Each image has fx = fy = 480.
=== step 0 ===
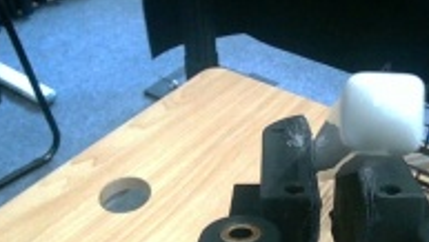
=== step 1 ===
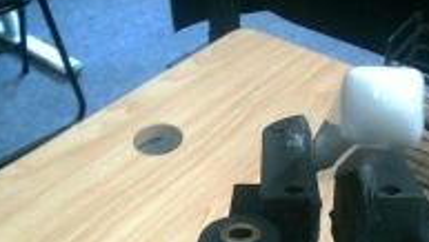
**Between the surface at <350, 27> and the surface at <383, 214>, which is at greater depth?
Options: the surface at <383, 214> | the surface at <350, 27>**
the surface at <350, 27>

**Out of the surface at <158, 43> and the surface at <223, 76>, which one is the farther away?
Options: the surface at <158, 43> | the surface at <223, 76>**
the surface at <158, 43>

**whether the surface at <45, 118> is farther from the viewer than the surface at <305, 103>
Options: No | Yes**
Yes

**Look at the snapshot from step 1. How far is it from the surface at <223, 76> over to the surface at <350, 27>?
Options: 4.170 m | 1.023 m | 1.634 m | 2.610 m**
1.023 m

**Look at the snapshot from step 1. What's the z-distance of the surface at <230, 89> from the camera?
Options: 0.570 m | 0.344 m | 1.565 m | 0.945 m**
0.570 m

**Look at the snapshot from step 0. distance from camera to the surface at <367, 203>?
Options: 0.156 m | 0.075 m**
0.075 m

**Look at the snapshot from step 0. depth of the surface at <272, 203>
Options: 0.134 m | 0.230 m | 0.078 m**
0.078 m

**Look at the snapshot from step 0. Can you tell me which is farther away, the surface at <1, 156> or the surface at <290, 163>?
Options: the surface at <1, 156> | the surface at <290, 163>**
the surface at <1, 156>

